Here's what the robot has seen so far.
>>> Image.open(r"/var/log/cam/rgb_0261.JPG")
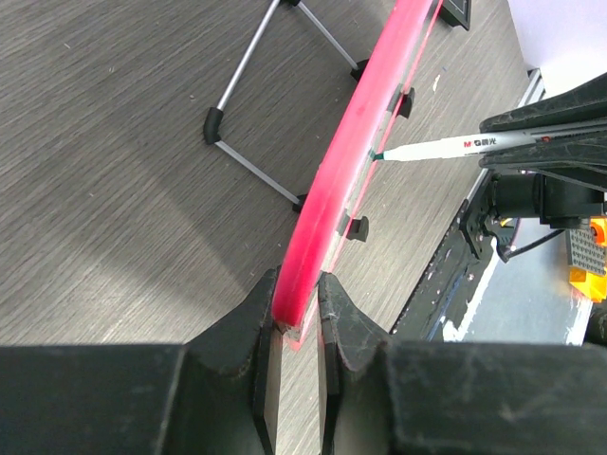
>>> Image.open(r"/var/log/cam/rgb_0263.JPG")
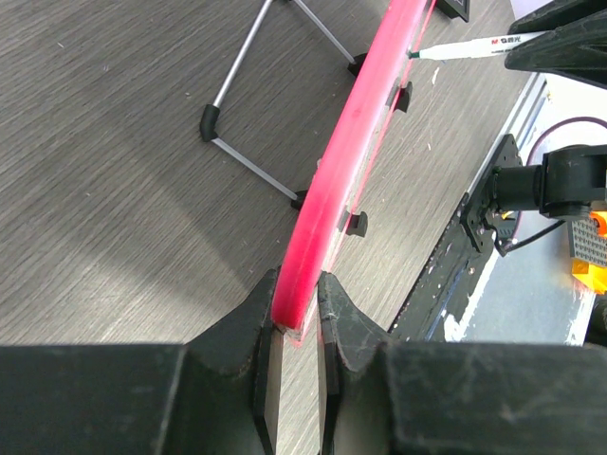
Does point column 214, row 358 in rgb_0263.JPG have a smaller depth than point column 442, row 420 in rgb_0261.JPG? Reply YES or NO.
NO
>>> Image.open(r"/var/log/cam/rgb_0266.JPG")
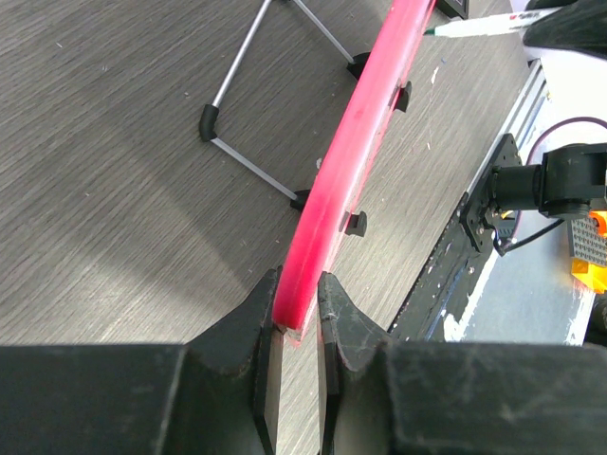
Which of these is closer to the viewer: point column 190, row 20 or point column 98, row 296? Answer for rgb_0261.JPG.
point column 98, row 296
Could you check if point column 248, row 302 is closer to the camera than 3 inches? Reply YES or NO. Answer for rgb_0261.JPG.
NO
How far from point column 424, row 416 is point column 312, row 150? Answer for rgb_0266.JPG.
approx. 13.4 inches
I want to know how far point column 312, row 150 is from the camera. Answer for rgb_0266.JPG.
approx. 14.2 inches
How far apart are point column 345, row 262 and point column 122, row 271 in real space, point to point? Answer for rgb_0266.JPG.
approx. 8.1 inches
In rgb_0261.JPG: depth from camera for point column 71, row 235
approx. 9.2 inches
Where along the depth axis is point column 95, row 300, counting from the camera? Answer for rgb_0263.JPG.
approx. 9.6 inches
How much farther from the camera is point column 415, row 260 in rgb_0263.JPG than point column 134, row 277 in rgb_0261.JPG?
8.4 inches
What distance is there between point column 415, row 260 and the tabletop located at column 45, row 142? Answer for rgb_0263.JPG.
approx. 14.8 inches
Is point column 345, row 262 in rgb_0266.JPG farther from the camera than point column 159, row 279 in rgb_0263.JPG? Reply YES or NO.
YES
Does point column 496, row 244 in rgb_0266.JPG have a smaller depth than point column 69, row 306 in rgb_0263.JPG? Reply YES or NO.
NO
